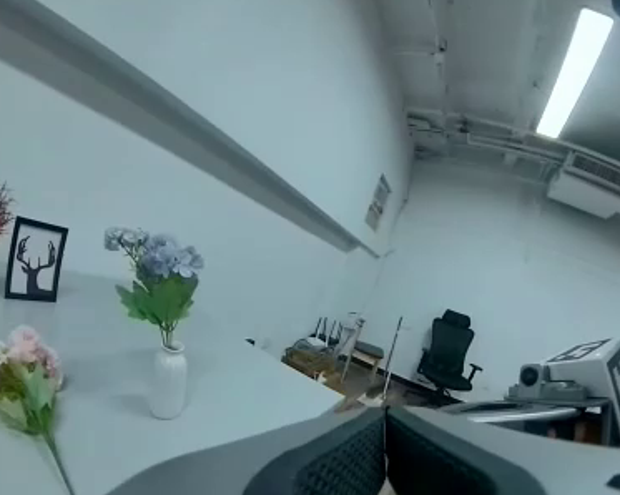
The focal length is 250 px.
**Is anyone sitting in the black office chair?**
No, the chair is empty.

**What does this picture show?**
It shows a tilted, wide-angle view of a white room with artificial-looking flowers and a framed deer picture on a white table, with dark gripper fingers at the bottom edge.

**What distance separates pixel column 323, row 459 from the camera (cm)? Answer in JSON.**
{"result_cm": 6}

**Estimate the distance between the camera and the vase at pixel column 168, row 381. I need it in cm. Answer in JSON.**
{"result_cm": 36}

**Give the 3D distance separating pixel column 570, row 225 and the vase at pixel column 168, row 381. I need it in cm. Answer in JSON.**
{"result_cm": 382}

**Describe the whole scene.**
A white tabletop on the left holds a white vase of bluish-purple flowers, a pink flower lying down and a black-framed picture of a deer's head. Further back, a black office chair stands near a pale wall, with some cluttered items on the floor beside it. A bright rectangular light hangs from the ceiling, and dark textured gripper fingers reach in from the bottom.

